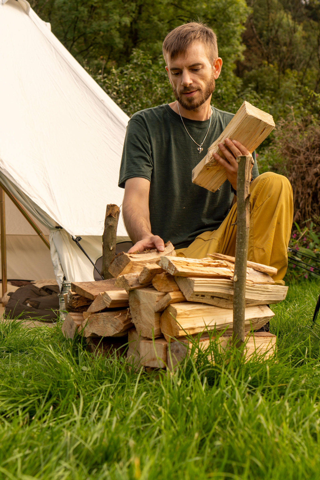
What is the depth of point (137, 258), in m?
2.41
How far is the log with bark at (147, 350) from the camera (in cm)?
228.2
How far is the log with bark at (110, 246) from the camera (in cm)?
255.5
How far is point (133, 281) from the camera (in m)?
2.31
